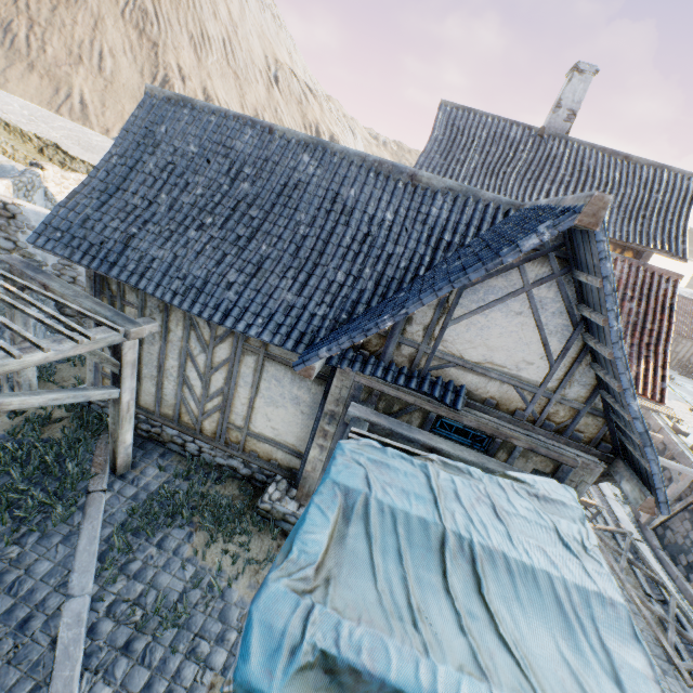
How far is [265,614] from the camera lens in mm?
2346

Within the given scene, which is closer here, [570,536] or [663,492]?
[570,536]

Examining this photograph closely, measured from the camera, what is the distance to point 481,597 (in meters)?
3.06

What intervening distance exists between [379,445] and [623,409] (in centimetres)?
298

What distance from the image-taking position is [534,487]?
4.49 m

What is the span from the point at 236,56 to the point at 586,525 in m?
77.5

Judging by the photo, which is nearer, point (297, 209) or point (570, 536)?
point (570, 536)

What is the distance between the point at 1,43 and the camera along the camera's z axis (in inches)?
1508

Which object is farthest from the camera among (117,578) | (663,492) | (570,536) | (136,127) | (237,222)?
(136,127)

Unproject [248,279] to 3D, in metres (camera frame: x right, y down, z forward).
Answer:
(-1.66, -1.13, 5.86)

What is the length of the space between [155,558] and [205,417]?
95.6 inches

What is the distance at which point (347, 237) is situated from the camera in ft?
19.9

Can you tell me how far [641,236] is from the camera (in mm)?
12406

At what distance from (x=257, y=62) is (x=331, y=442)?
79.2 m

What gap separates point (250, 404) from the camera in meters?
6.52

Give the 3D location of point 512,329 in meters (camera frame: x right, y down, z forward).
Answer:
(2.30, -0.23, 4.79)

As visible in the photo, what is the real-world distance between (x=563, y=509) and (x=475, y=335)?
2426mm

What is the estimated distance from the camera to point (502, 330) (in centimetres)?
483

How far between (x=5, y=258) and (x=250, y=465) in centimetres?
561

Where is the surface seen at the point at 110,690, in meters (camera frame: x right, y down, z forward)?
(-2.71, 3.96, 3.99)

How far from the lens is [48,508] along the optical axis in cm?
552

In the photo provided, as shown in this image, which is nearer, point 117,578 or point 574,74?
point 117,578

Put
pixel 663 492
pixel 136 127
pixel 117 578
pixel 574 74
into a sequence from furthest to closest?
1. pixel 574 74
2. pixel 136 127
3. pixel 117 578
4. pixel 663 492
